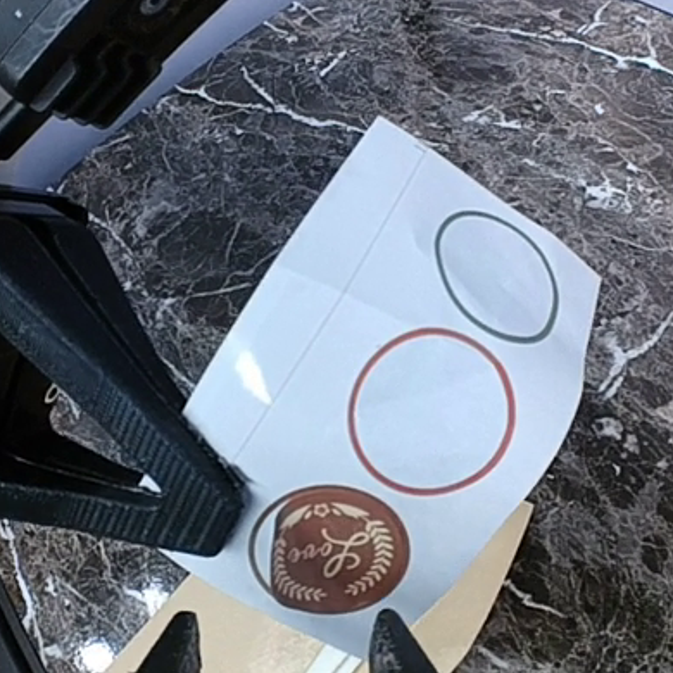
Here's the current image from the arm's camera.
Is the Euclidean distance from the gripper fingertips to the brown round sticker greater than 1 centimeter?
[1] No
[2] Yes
[2] Yes
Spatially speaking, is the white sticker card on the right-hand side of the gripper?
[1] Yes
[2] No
[1] Yes
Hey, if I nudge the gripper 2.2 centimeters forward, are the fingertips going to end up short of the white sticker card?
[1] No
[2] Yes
[2] Yes
